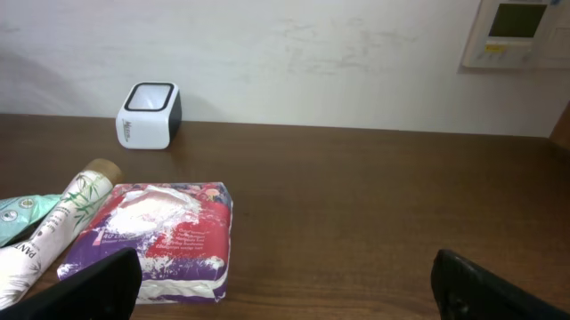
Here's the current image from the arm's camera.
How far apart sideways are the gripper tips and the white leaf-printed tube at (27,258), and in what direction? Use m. Something like 0.230 m left.
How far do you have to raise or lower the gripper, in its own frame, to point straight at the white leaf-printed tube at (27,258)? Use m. Move the gripper 0.117 m down.
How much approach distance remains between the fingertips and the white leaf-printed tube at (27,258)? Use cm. The white leaf-printed tube at (27,258): 12.4 cm.
